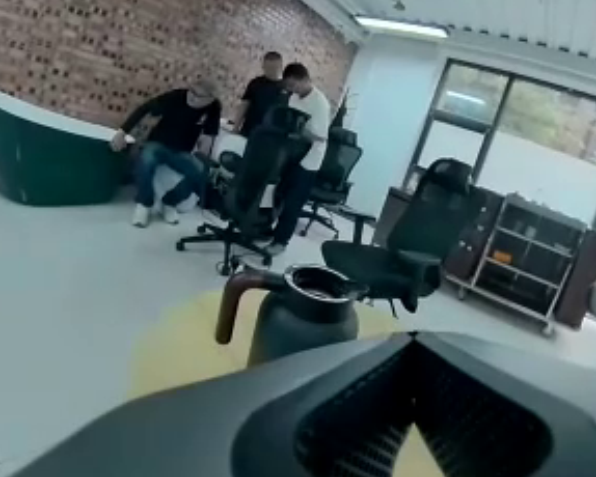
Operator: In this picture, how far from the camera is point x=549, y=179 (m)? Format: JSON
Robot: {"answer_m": 2.99}
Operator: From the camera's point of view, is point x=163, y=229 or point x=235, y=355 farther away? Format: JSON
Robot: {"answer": "point x=163, y=229"}
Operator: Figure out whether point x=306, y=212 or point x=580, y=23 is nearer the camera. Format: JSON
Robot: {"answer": "point x=580, y=23"}
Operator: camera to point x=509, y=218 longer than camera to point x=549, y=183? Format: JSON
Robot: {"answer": false}
